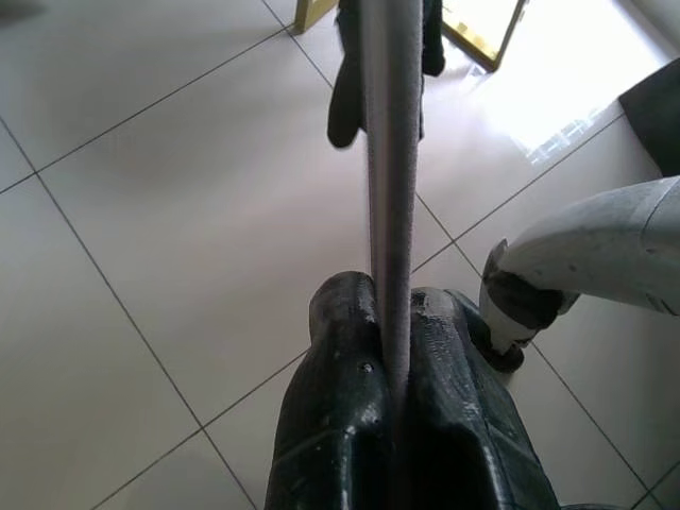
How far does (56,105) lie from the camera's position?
0.87m

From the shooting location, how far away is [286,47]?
2.927 ft

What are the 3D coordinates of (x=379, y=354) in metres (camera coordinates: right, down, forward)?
(0.006, 0.015, 0.066)

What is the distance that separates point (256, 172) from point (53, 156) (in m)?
0.40

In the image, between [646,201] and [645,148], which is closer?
[646,201]

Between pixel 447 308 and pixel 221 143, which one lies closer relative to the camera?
pixel 447 308

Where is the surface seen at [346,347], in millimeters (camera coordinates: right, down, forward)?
(1, 14, 65)

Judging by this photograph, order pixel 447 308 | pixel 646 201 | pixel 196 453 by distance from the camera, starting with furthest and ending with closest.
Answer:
1. pixel 196 453
2. pixel 646 201
3. pixel 447 308

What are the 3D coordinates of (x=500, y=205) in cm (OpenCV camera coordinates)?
(33.6, -10.4, 88.3)

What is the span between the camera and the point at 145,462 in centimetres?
75.8

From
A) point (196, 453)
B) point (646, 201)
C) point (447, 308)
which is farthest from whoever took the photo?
point (196, 453)

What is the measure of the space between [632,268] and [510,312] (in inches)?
7.36

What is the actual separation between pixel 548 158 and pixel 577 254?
635mm

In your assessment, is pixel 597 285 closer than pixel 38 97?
Yes

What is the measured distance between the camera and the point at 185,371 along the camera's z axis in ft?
2.57

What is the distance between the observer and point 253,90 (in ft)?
2.90

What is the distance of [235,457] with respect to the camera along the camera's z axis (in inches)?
30.19

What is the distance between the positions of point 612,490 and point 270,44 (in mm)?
1106

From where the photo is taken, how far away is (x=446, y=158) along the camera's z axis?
0.89 metres

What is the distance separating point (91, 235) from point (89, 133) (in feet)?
0.69

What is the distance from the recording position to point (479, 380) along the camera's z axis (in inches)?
2.53

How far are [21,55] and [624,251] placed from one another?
1.10m

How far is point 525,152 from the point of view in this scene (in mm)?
911
